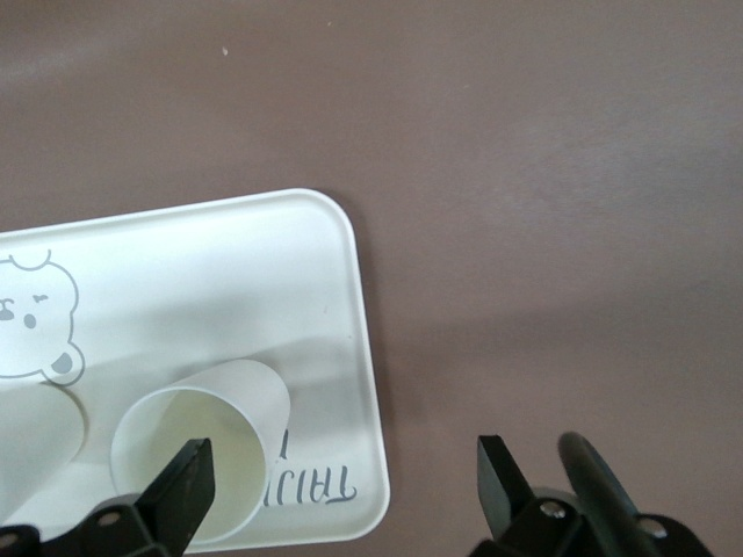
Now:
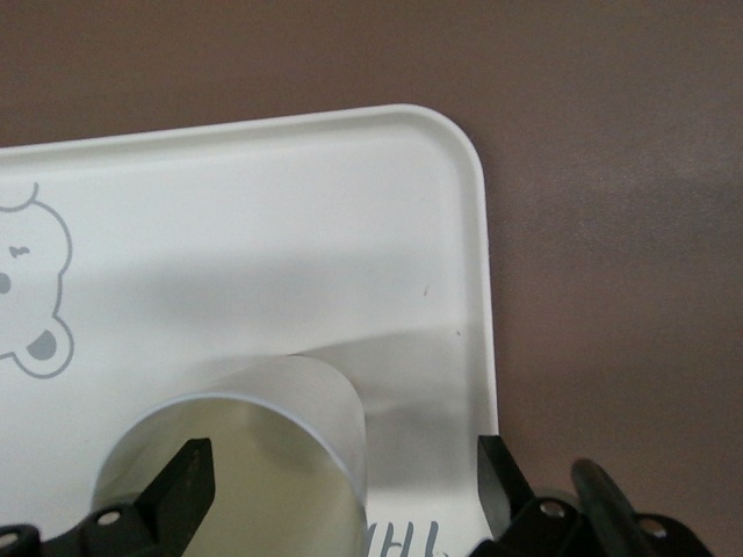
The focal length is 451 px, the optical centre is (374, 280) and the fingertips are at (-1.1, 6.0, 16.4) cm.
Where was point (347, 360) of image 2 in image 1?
[274, 358]
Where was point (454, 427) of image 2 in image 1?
[351, 397]
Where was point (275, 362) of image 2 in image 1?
[225, 365]
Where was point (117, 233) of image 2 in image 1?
[110, 282]
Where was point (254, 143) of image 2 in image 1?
[199, 217]
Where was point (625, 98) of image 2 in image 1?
[450, 173]
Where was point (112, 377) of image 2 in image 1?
[113, 382]
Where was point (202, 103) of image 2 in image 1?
[161, 191]
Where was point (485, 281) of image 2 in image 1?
[360, 303]
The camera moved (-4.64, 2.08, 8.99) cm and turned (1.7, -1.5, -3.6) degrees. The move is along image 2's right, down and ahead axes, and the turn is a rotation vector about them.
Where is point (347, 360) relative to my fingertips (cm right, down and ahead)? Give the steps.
In image 1: (274, 358)
Lens distortion: small
Corrected for the turn = (274, 358) rotated by (-1.7, 1.5, 3.6) degrees = (281, 365)
Disparity in x = 281 - 347 = -66 px
Pixels from centre = 281 - 374 = -93 px
Depth = (focal length × move right - pixels from centre × move ahead) / disparity = (451 × (-4.64) - (-93) × 8.99) / (-66) = (-2092.64 - (-836.07)) / (-66) = -1256.57 / (-66) = 19.0 cm
Right of the camera = (x - centre x) × depth / focal length = (347 - 374) × 19.0 / 451 = -1.1 cm
Down from the camera = (y - centre y) × depth / focal length = (360 - 280) × 19.0 / 451 = 3.4 cm
From the fingertips = (right, down, depth) - fingertips = (-1.1, 3.4, 19.0) - (-1.1, 6.0, 16.4) = (0.0, -2.6, 2.6) cm
Between the fingers? no
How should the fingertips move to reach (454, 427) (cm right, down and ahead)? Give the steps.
In image 1: (351, 397)
Lens distortion: small
Corrected for the turn = (351, 397) rotated by (-1.7, 1.5, 3.6) degrees = (355, 410)
Disparity in x = 355 - 454 = -99 px
Pixels from centre = 355 - 374 = -19 px
Depth = (focal length × move right - pixels from centre × move ahead) / disparity = (451 × (-4.64) - (-19) × 8.99) / (-99) = (-2092.64 - (-170.81)) / (-99) = -1921.83 / (-99) = 19.4 cm
Right of the camera = (x - centre x) × depth / focal length = (454 - 374) × 19.4 / 451 = 3.4 cm
Down from the camera = (y - centre y) × depth / focal length = (427 - 280) × 19.4 / 451 = 6.3 cm
From the fingertips = (right, down, depth) - fingertips = (3.4, 6.3, 19.4) - (-1.1, 6.0, 16.4) = (4.5, 0.3, 3.0) cm
Between the fingers? no
